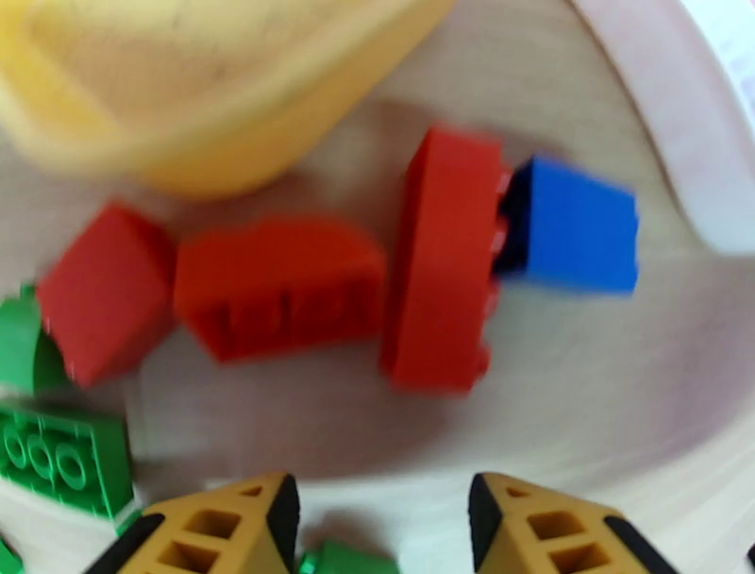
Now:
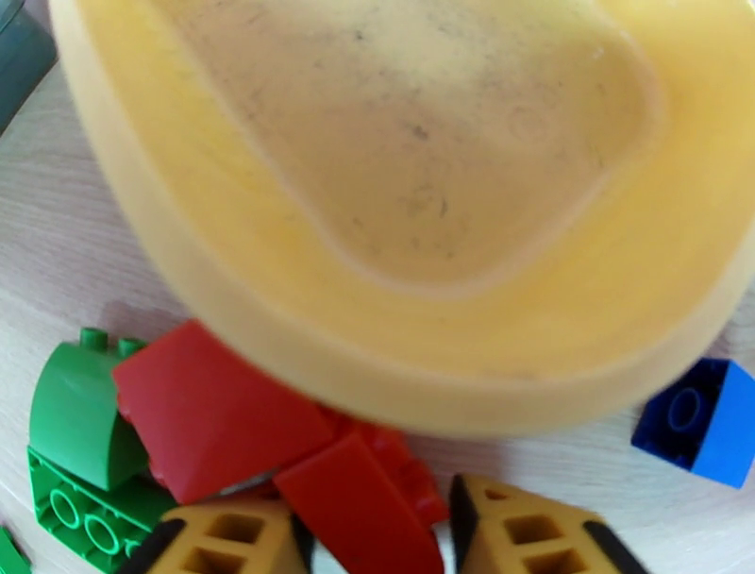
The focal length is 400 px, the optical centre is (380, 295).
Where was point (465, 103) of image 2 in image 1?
[252, 42]
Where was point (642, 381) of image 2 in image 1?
[245, 99]
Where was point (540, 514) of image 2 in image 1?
on the gripper
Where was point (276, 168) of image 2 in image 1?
[125, 130]
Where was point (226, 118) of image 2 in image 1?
[91, 109]
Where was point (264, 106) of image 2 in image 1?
[115, 93]
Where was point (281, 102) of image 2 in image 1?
[125, 87]
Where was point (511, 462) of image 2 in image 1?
hidden
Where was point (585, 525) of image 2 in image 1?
on the gripper
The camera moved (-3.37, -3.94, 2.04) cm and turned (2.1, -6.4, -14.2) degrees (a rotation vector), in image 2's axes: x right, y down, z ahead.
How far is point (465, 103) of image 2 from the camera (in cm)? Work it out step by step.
Match in image 1: (252, 42)
Lens distortion: too large to triangulate
Depth by eye ≈ 10.0 cm
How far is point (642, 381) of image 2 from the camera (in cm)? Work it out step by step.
Match in image 1: (245, 99)
Lens distortion: too large to triangulate
Depth by eye ≈ 3.3 cm
